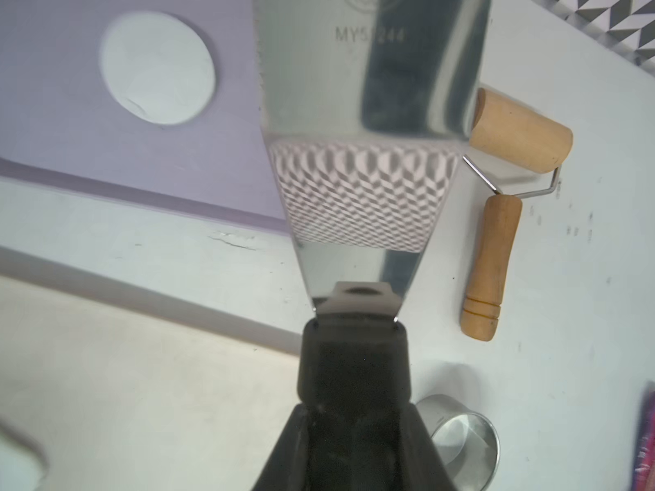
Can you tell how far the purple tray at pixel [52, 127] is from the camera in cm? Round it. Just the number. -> 17
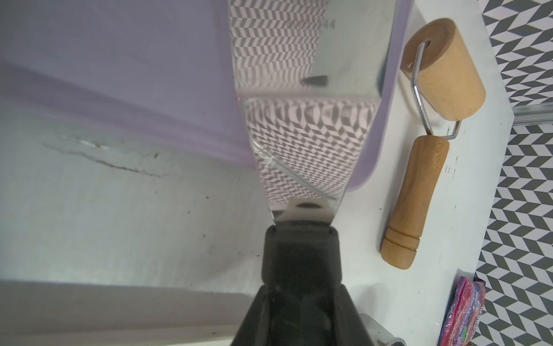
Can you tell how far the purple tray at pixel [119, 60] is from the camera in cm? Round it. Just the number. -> 7
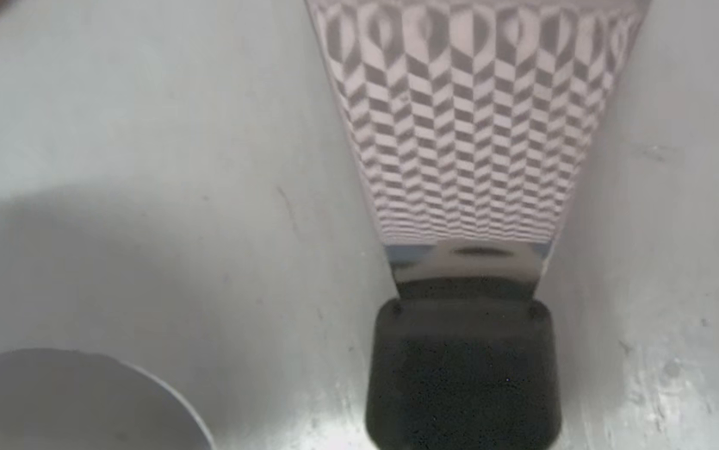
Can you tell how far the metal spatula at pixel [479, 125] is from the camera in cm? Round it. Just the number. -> 9
